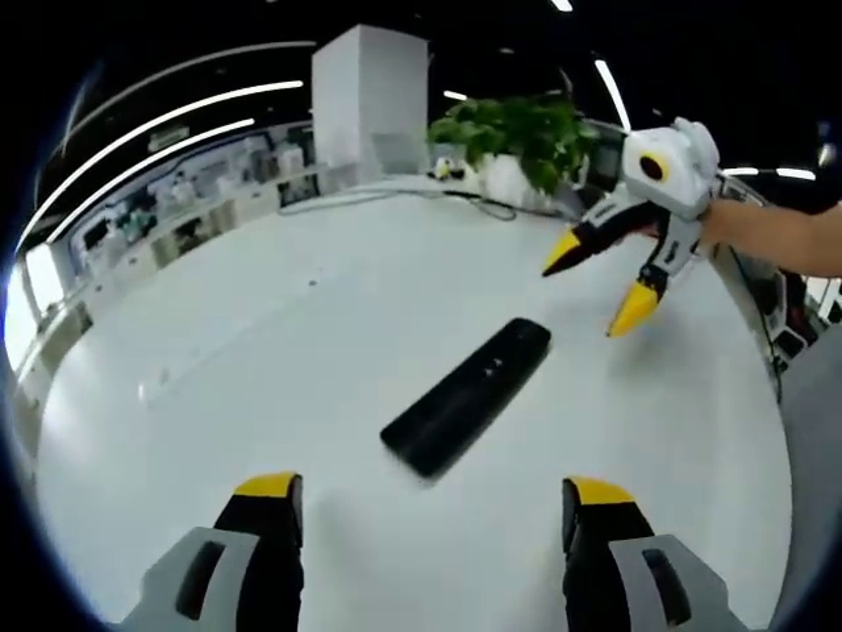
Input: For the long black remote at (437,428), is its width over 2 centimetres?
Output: yes
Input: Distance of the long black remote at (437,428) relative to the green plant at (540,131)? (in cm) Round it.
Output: about 59 centimetres
